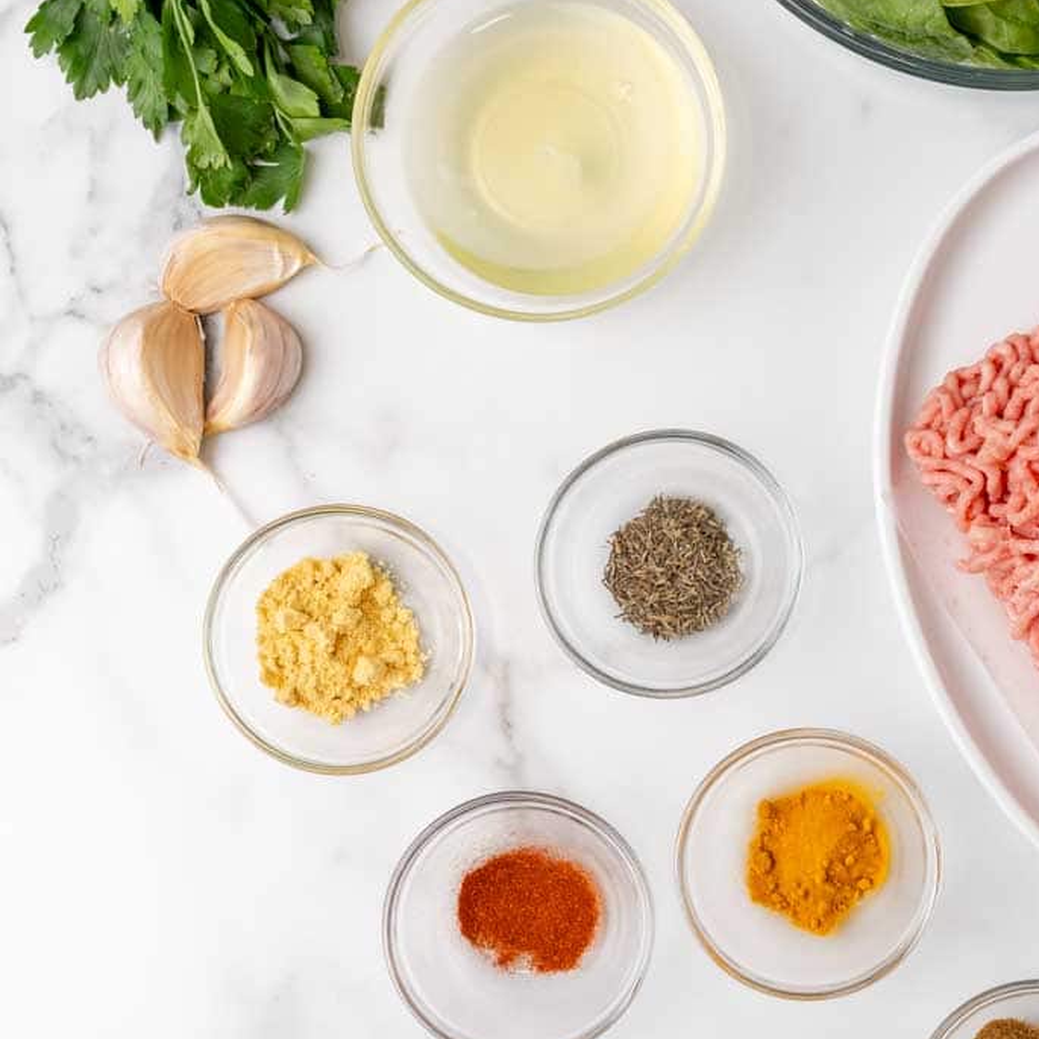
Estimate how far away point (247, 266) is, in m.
0.936
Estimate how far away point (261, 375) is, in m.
0.935
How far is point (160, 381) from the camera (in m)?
0.931
